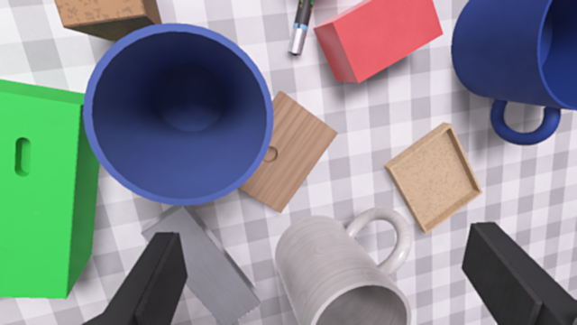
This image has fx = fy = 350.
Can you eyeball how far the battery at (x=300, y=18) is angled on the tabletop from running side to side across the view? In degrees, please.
Around 76°.
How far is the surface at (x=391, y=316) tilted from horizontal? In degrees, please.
Around 90°.
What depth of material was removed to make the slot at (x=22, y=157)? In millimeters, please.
Around 7 mm.
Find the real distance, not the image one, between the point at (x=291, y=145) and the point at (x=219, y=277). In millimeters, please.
Around 116 mm.
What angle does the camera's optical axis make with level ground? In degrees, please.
Around 70°.
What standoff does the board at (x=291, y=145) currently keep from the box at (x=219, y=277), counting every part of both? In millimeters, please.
Around 32 mm.
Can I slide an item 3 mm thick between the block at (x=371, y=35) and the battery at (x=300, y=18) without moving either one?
Yes.
